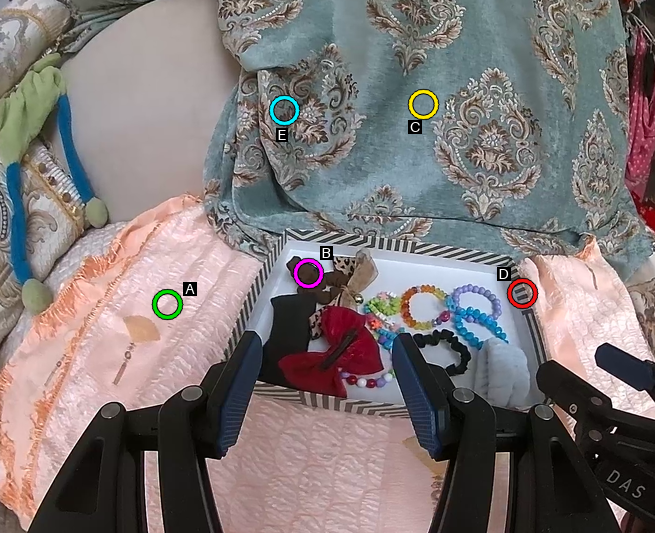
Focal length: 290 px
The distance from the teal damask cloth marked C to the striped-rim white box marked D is 31.2cm.
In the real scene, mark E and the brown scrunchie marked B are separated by 25.3cm, point to point.
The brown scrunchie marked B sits 33.7cm from the camera.
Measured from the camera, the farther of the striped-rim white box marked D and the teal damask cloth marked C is the teal damask cloth.
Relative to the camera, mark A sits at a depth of 34.4cm.
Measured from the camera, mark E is 38.9cm away.
